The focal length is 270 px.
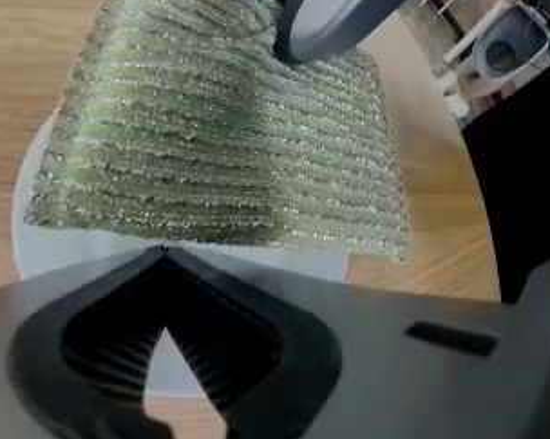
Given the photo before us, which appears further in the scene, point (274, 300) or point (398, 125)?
point (398, 125)

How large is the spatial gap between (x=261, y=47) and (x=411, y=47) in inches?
9.91

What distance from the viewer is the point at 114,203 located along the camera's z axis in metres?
0.069

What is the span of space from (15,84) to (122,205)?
0.379 feet

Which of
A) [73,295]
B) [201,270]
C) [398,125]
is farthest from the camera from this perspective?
[398,125]

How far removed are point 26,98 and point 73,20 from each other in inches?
2.68

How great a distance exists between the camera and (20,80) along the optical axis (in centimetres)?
9.1

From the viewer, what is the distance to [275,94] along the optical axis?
98 millimetres

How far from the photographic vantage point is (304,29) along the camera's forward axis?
87 millimetres

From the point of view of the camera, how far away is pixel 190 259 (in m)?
0.082

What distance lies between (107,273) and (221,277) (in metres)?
0.031

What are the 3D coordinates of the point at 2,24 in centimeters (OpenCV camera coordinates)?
(-16.5, -11.4, 8.2)

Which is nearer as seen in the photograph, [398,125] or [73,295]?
[73,295]

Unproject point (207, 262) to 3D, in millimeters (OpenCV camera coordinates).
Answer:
(-19, 13, 80)

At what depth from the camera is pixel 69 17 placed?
106mm

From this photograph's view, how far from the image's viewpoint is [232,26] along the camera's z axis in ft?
0.268

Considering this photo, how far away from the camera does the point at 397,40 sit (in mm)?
251
